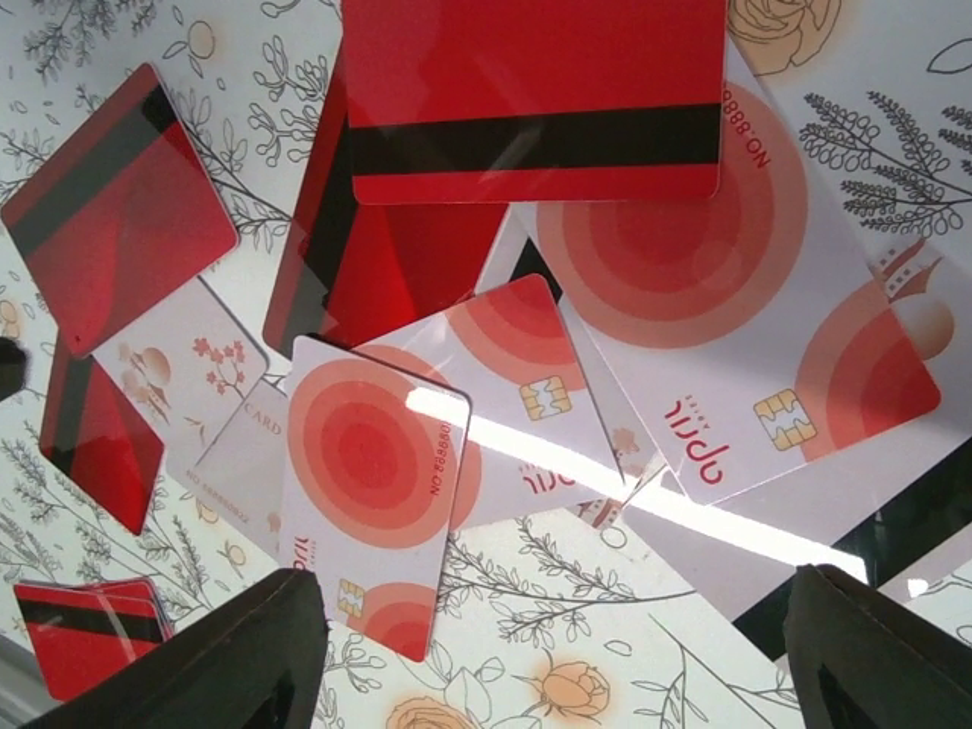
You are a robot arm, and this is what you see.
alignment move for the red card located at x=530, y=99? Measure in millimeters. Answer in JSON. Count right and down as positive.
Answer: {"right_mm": -8, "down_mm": -64}
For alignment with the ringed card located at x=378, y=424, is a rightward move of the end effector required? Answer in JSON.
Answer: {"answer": false}
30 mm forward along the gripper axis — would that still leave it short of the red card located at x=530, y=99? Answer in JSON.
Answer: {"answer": true}
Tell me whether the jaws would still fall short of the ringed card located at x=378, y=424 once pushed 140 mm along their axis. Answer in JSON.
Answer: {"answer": false}
